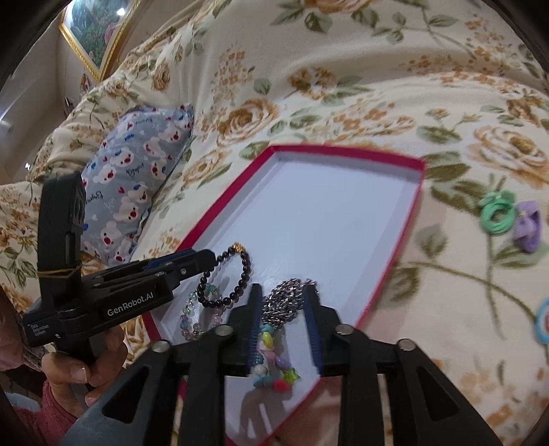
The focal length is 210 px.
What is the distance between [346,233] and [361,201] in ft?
0.134

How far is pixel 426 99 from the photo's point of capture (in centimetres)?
23.0

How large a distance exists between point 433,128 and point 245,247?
292mm

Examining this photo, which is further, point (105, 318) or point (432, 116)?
point (432, 116)

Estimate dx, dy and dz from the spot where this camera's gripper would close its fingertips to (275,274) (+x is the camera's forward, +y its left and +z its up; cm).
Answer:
(6.4, 0.4, 0.0)

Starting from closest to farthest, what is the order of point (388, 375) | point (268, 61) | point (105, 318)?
1. point (388, 375)
2. point (105, 318)
3. point (268, 61)

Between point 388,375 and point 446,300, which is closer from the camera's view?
point 388,375

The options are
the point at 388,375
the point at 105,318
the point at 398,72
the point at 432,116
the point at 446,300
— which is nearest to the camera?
the point at 388,375

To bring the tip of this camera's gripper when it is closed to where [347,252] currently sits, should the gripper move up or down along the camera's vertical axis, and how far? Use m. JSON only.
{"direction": "up", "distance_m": 0.022}

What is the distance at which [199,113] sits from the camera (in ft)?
1.773

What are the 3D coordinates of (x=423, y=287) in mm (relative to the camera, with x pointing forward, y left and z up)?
(127, -108, -39)

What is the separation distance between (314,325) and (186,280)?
202 mm

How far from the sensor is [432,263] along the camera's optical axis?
133 millimetres

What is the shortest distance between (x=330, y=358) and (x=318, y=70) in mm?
486

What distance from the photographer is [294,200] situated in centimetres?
24.1

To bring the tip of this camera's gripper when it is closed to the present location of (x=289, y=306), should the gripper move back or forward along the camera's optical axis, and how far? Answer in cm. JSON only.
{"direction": "forward", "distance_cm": 3.3}

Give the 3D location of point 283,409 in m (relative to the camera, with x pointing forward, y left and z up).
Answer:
(0.116, -0.003, -0.127)

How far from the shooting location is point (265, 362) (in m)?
0.140

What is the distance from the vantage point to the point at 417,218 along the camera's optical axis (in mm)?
163

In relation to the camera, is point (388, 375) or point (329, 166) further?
point (329, 166)

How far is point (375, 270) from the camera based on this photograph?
0.152 meters

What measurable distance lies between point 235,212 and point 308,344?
19.1cm

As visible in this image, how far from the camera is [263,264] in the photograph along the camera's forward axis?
20.7cm

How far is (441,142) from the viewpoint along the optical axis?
0.185m

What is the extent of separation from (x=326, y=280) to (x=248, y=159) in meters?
0.302

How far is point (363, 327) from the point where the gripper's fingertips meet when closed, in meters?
0.067

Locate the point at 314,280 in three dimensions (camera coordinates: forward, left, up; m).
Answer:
(0.172, -0.030, -0.038)
